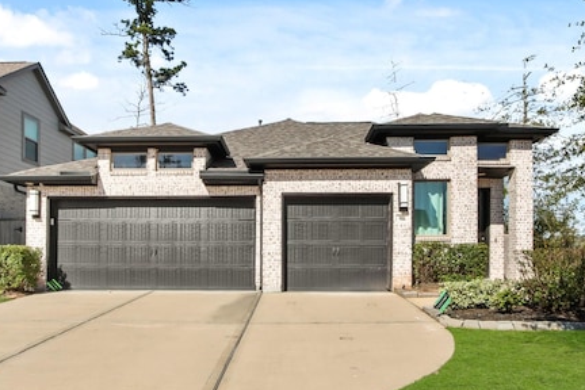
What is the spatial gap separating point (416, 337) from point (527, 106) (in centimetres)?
2058

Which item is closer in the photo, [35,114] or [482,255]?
[482,255]

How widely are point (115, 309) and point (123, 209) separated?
3633 mm

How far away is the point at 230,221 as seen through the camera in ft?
41.0

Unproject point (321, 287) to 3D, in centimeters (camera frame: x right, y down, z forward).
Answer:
(73, 232, 1205)

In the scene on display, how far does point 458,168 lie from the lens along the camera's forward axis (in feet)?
44.2

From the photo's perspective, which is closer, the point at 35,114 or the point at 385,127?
the point at 385,127

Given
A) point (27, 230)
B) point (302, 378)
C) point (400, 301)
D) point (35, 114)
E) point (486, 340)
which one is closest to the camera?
point (302, 378)

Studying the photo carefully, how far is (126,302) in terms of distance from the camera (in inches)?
414

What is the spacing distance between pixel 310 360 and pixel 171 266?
716 cm

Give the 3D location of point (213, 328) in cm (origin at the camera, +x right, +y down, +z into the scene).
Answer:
(-132, 222, 798)

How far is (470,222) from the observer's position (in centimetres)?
1336

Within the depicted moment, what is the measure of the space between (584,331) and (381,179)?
18.6ft

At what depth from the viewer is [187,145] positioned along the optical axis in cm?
1246

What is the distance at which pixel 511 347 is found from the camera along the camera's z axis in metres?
6.52

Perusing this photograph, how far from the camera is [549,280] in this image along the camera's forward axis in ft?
28.0

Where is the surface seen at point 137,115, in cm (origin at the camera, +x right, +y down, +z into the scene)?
(-841, -430, 2574)

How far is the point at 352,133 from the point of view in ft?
58.9

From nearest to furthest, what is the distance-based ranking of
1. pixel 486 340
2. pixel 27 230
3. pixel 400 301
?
pixel 486 340, pixel 400 301, pixel 27 230

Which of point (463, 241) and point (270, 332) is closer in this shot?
point (270, 332)

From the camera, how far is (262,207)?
1209 cm

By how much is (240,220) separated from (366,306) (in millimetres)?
4209

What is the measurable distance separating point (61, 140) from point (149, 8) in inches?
329
